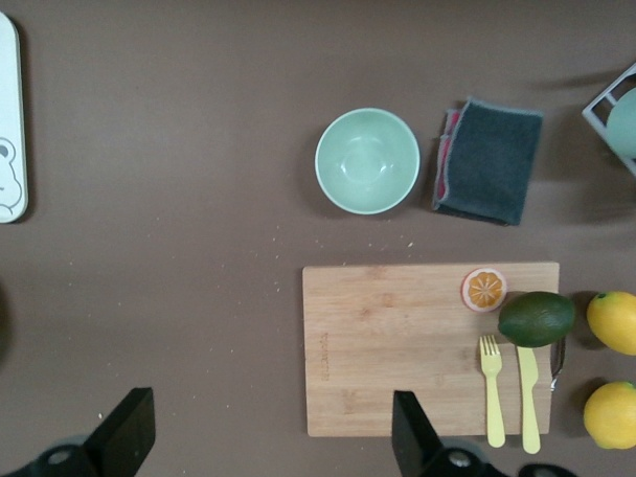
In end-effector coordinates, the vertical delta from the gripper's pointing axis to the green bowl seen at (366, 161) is 133 mm up.
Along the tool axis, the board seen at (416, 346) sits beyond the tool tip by 358 mm.
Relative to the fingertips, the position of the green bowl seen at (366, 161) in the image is higher.
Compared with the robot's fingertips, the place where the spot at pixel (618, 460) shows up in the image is lower.
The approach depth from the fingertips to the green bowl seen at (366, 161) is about 355 mm.
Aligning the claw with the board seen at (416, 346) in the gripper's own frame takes 163 mm right and 107 mm down.
